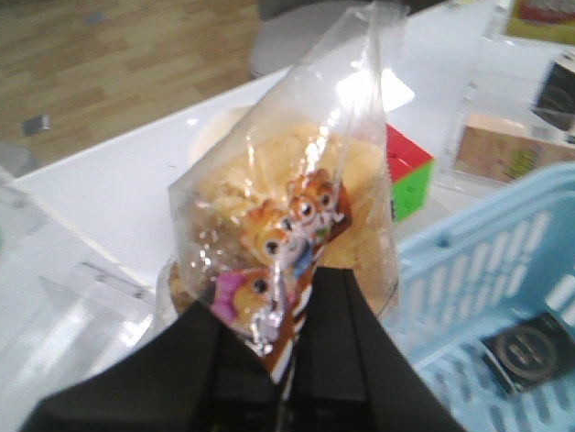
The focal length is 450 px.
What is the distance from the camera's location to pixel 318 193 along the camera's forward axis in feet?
0.357

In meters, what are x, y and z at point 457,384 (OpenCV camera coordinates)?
(0.151, 0.150, 0.410)

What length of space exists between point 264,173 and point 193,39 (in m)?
2.467

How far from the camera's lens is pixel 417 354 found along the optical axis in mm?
427

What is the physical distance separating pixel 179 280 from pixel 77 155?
2.129 feet

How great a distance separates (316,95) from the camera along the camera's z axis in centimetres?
12.3

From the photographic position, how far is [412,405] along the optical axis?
6.9cm

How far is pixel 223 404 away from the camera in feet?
0.256

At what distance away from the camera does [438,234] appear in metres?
0.311

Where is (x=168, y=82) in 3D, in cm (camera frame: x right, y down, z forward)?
(-56.9, -64.2, 213.9)

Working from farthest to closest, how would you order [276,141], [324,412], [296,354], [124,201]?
[124,201], [276,141], [296,354], [324,412]

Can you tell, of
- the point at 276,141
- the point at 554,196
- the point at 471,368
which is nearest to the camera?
the point at 276,141

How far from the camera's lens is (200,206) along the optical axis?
0.108 meters

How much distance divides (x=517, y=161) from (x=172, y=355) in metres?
0.520

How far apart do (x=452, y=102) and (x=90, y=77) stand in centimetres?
207.9

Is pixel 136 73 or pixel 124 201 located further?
pixel 136 73

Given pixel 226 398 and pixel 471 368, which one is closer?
pixel 226 398

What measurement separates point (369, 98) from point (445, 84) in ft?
1.993

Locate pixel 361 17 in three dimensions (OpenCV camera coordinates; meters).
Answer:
(0.022, -0.059, 0.132)

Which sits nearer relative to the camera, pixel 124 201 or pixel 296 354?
pixel 296 354

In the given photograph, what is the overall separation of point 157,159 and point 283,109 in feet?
1.852

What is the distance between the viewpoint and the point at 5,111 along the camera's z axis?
2122mm

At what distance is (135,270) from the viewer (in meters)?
0.542
